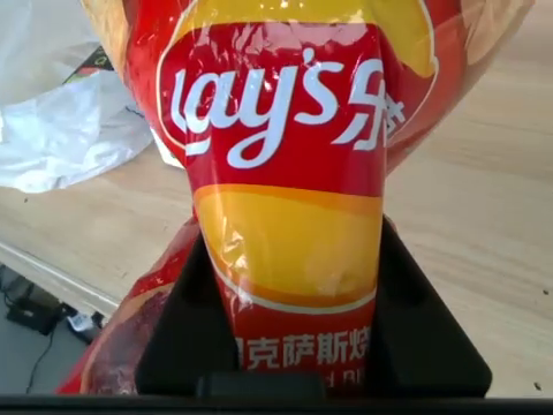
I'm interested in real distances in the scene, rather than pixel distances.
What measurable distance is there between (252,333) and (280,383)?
1.1cm

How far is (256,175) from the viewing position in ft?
0.209

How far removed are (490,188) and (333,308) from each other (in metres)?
0.283

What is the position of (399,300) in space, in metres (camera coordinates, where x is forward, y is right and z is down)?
(0.079, 0.025, 0.019)

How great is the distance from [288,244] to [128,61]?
0.054 metres

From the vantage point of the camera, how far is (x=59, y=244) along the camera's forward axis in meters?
0.323

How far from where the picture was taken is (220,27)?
2.51 inches

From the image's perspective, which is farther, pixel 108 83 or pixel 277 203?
pixel 108 83

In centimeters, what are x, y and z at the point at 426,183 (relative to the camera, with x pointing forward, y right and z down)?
(31.3, 12.2, -1.9)

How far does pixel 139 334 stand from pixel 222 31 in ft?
0.255

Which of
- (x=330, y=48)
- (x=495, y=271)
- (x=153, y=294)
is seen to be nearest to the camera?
(x=330, y=48)

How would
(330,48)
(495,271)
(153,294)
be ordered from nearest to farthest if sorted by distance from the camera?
(330,48), (153,294), (495,271)

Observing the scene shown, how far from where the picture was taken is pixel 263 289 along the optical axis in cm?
6.7

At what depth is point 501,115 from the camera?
34.7cm

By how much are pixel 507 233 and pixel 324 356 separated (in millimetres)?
261

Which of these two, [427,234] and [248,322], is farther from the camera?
[427,234]

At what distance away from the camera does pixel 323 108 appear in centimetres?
6.2

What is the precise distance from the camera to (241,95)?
0.206 ft

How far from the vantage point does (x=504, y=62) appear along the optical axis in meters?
0.391

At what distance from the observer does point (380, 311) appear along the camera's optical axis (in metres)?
0.076

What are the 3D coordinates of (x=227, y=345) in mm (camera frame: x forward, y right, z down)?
(69, -9, 25)

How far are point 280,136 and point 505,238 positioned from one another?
27.1 centimetres

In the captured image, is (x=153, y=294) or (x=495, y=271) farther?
(x=495, y=271)
